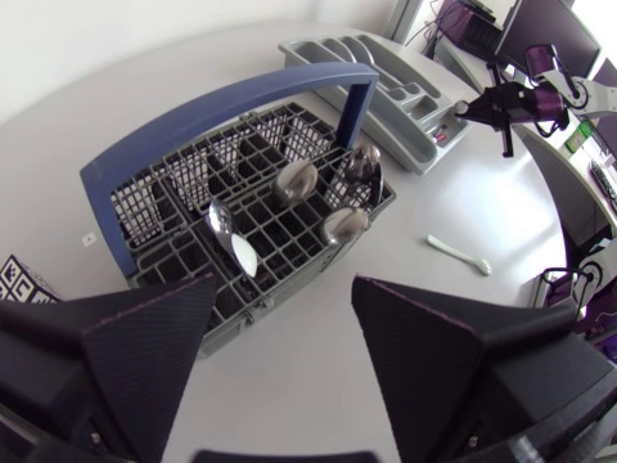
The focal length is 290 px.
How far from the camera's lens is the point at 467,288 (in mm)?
373

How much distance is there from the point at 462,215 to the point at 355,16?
94.1 cm

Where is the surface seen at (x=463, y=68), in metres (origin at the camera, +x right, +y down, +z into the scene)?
(0.637, -0.628, 0.913)

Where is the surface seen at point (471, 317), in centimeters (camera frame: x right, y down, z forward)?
(3.6, 1.9, 5.5)

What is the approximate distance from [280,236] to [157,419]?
0.160 m

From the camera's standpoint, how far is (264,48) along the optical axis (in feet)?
1.839

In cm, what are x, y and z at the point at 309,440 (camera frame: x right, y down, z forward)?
(0.5, 21.1, 23.9)

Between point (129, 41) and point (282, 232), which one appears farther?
point (129, 41)

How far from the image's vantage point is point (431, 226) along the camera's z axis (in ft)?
1.346

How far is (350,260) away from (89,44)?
625 mm

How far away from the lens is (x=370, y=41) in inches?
23.61

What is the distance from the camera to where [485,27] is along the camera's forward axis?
0.879m

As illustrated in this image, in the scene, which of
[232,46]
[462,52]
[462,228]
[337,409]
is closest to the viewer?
[337,409]

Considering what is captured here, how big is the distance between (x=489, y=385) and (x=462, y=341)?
0.012 metres

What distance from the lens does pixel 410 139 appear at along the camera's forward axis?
481 mm

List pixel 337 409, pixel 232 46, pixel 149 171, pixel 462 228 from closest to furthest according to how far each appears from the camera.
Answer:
pixel 149 171
pixel 337 409
pixel 462 228
pixel 232 46

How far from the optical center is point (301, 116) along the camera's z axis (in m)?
0.277

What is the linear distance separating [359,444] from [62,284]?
369 millimetres

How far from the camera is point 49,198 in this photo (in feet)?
0.910

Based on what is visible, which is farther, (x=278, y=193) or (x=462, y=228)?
(x=462, y=228)

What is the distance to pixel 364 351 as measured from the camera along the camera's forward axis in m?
0.299

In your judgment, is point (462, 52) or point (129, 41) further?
point (462, 52)

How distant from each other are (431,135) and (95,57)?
709 millimetres
